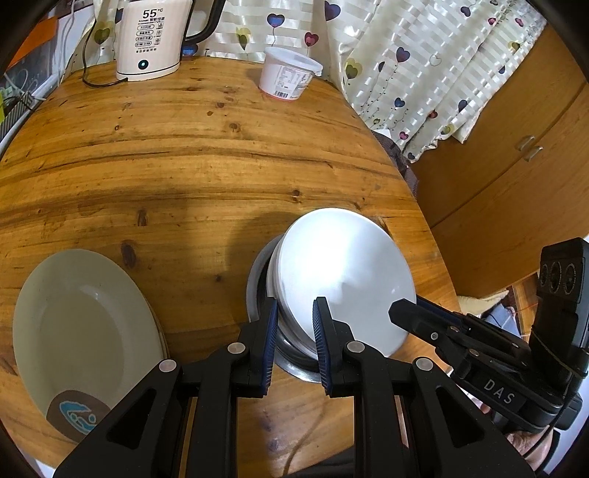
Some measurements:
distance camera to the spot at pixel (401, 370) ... 3 inches.
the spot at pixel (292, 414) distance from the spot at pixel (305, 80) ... 19 inches.
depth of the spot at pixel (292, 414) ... 6 inches.
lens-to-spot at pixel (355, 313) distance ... 6 inches.
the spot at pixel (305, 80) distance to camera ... 13 inches.
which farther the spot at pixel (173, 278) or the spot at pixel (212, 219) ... The spot at pixel (212, 219).
